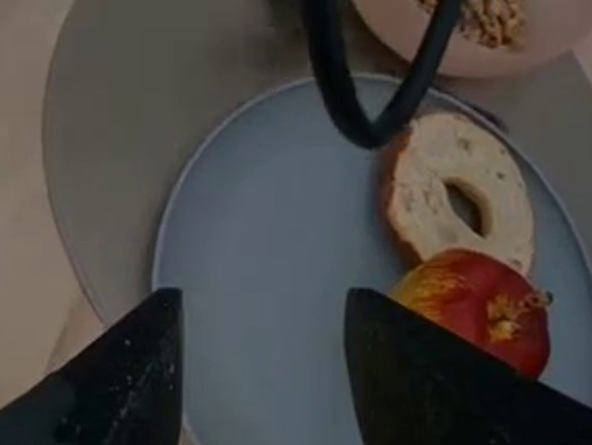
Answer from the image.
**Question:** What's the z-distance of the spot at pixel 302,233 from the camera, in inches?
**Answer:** 14.9 in

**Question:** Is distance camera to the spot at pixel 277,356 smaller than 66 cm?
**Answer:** yes

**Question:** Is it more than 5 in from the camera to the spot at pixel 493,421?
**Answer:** no

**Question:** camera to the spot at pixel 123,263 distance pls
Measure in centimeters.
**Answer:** 33.8 cm

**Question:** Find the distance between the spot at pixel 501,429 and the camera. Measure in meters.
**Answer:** 0.066 m

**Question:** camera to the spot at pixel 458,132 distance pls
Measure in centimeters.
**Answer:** 41.6 cm

